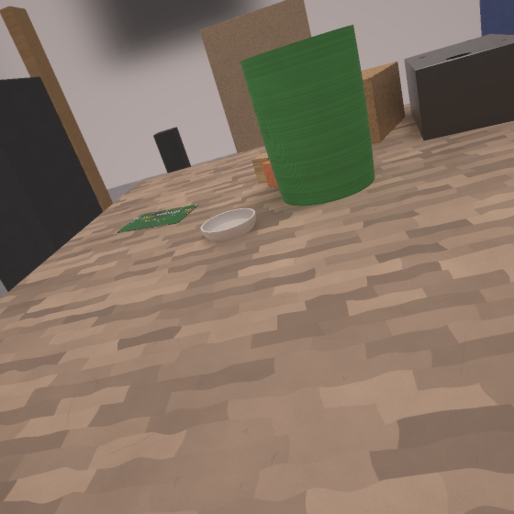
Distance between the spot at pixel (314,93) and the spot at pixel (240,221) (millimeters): 125 millimeters
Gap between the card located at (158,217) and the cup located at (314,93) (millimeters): 111 millimeters
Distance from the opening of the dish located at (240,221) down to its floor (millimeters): 9 millimeters
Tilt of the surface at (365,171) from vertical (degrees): 4 degrees
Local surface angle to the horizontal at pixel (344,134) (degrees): 88 degrees
